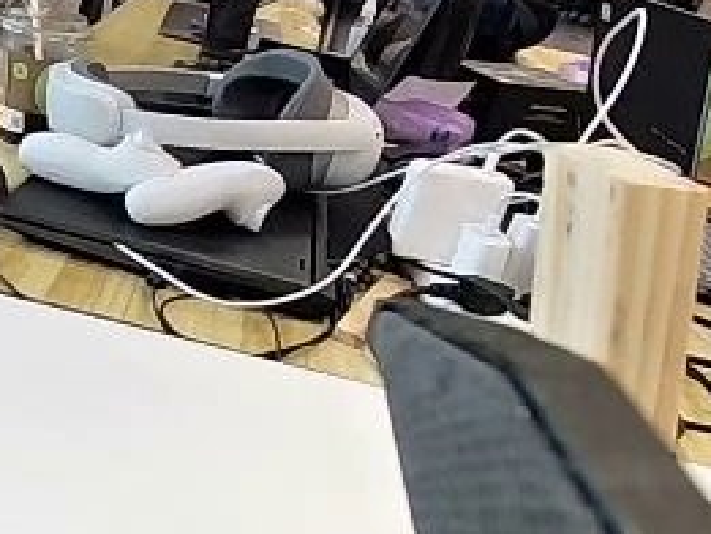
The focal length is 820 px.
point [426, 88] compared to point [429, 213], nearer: Point [429, 213].
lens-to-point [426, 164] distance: 69.1 cm.
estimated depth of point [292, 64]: 81.4 cm.
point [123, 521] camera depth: 36.7 cm.
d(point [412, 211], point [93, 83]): 28.7 cm.
